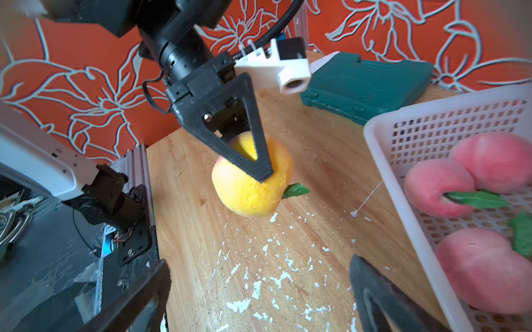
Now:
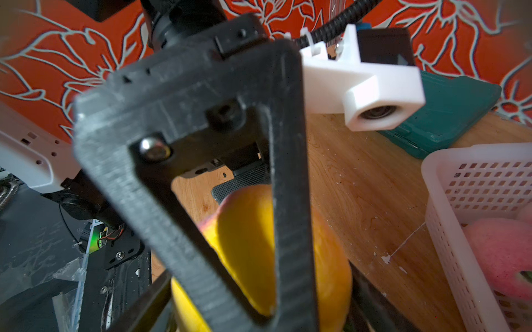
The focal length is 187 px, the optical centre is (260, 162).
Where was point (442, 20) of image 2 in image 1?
[382, 18]
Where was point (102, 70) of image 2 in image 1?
[102, 100]
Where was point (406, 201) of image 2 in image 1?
[368, 166]
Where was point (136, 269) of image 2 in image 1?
[146, 262]
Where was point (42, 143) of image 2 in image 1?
[66, 156]
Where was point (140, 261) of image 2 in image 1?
[149, 255]
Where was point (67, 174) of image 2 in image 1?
[86, 181]
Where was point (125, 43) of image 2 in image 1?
[120, 75]
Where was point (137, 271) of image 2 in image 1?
[147, 263]
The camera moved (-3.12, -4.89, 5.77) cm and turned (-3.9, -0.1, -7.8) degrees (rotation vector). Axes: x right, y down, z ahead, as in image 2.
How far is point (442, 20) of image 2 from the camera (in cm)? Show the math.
Same point in image 1: (382, 18)
Lens distortion: small, but non-square pixels can throw off triangulation
Estimated depth ≈ 41.8 cm
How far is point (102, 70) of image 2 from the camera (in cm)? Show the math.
Same point in image 1: (102, 100)
Lens distortion: small, but non-square pixels can throw off triangulation
Estimated depth ≈ 46.4 cm
